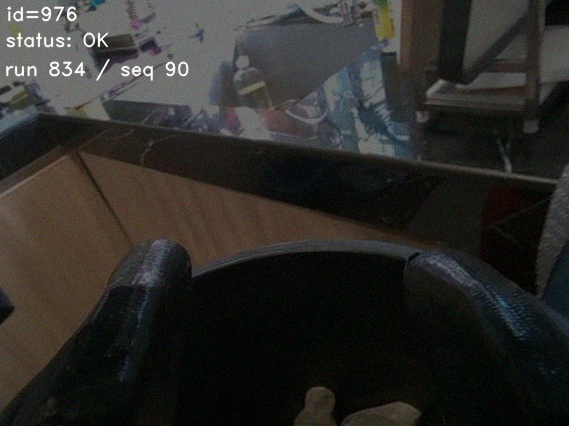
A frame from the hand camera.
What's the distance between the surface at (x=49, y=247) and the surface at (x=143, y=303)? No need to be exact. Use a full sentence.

distance from the surface at (x=49, y=247) to the surface at (x=143, y=303) is roughly 1.22 m

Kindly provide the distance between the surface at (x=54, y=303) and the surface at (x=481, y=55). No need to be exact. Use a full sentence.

From the surface at (x=54, y=303) to the surface at (x=481, y=55) it is 1.16 m.

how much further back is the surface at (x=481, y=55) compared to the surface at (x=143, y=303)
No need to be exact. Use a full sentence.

The surface at (x=481, y=55) is farther from the camera than the surface at (x=143, y=303) by 0.32 m.

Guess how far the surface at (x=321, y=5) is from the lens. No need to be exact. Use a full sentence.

The camera sees the surface at (x=321, y=5) at a depth of 1.06 m.

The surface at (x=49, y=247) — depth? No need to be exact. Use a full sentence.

The range from the camera to the surface at (x=49, y=247) is 1.15 m.

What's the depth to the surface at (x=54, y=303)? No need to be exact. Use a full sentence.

The estimated depth of the surface at (x=54, y=303) from the camera is 1.18 m.

